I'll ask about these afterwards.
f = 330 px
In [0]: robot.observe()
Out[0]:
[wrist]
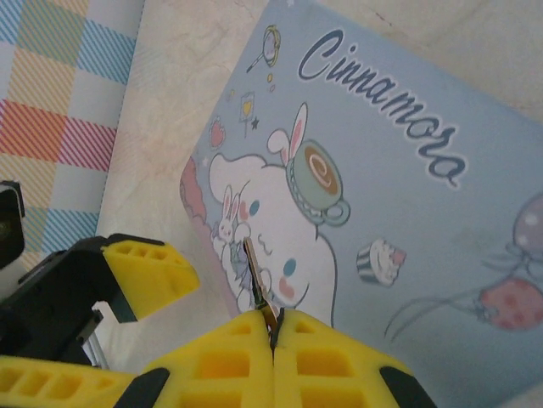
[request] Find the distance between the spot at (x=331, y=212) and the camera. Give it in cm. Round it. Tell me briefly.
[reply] It's roughly 12 centimeters from the lens.
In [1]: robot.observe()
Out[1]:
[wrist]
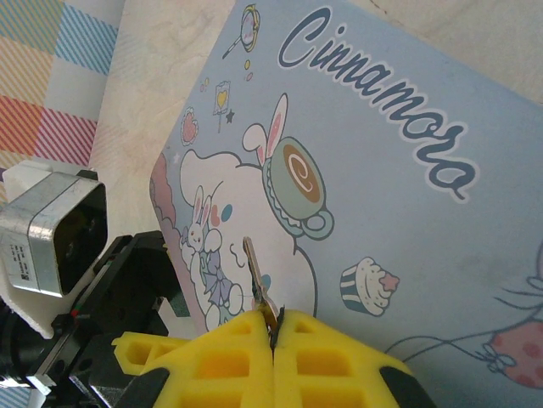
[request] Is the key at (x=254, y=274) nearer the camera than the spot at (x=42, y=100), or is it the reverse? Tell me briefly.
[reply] The key at (x=254, y=274).
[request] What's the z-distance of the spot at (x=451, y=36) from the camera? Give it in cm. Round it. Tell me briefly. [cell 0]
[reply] Around 17 centimeters.
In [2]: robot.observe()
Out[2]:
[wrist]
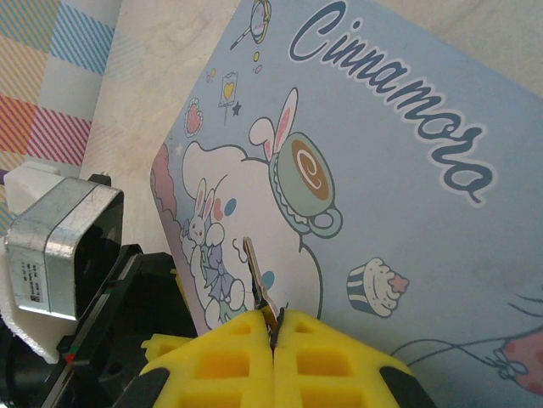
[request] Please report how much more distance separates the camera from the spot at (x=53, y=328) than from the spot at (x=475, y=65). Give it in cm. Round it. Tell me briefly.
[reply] by 7 centimeters
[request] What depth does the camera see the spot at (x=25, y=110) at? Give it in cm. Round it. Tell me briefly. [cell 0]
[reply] 56 centimeters or so.
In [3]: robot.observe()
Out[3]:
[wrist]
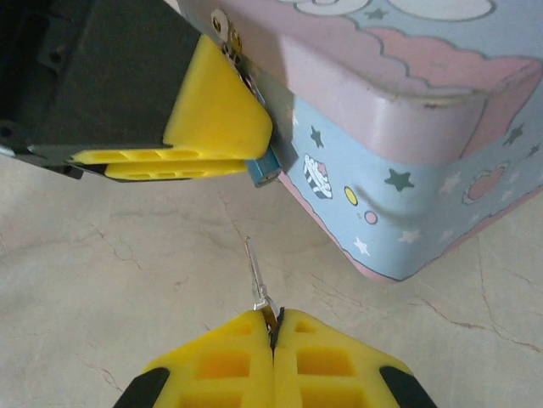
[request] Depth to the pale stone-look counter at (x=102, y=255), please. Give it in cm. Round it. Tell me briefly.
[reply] The camera is 25 centimeters from the pale stone-look counter at (x=102, y=255).
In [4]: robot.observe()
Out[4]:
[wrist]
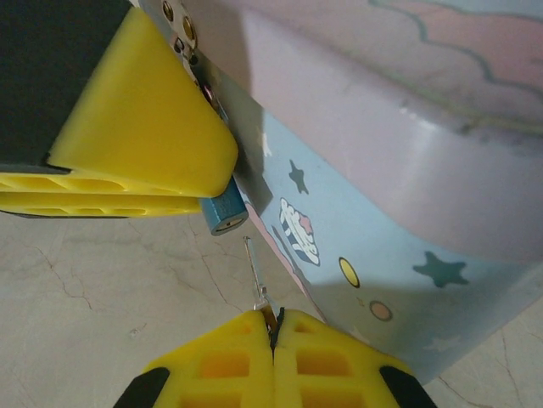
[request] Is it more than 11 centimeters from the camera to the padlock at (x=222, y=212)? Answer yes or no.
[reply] No
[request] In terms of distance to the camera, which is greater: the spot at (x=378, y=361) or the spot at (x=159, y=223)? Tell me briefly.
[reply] It's the spot at (x=159, y=223).
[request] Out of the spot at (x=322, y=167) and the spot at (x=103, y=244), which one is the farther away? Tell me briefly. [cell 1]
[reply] That's the spot at (x=103, y=244).
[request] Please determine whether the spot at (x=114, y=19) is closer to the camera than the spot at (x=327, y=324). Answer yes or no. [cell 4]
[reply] Yes
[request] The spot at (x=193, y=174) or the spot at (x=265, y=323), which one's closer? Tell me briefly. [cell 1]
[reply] The spot at (x=265, y=323), I think.
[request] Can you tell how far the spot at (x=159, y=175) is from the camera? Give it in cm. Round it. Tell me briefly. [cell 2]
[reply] The depth is 18 centimeters.
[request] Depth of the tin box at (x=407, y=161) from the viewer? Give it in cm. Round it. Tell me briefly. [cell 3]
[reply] Depth: 7 centimeters.
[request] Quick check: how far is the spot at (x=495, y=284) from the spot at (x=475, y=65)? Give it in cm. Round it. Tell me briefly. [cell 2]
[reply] ~5 centimeters
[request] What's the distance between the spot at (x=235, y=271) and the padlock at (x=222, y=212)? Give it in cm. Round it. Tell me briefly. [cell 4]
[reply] Around 9 centimeters.
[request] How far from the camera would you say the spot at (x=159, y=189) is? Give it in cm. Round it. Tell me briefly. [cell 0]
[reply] Roughly 42 centimeters.
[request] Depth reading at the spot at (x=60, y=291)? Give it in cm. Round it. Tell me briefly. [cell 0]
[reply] It's 20 centimeters away.
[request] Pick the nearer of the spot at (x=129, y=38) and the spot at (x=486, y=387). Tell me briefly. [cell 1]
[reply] The spot at (x=486, y=387) is in front.
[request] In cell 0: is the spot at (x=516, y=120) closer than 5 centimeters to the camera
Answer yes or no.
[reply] No
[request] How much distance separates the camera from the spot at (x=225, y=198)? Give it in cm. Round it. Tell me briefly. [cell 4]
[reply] The camera is 9 centimeters from the spot at (x=225, y=198).
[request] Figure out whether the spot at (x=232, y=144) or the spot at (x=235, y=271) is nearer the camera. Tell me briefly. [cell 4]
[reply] The spot at (x=232, y=144) is closer.
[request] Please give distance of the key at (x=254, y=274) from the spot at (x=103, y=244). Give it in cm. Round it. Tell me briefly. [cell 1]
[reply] Straight line: 11 centimeters.
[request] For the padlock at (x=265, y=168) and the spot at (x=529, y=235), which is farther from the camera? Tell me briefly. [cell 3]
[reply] The spot at (x=529, y=235) lies farther out.
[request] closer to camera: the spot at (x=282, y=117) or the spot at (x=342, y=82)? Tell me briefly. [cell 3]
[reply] The spot at (x=342, y=82) is the nearer one.
